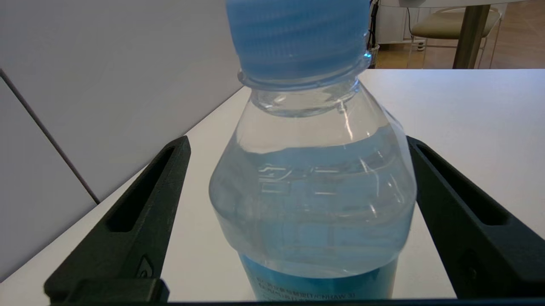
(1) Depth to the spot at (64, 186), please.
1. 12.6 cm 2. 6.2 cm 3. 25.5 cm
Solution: 3
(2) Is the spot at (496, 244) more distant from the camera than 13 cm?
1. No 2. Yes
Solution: 1
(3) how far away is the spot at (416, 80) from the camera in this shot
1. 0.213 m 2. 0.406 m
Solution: 2
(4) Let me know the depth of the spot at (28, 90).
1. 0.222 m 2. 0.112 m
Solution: 1
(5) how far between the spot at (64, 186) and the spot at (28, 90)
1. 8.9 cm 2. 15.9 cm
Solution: 1
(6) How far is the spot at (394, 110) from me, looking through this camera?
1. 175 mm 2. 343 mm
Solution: 2
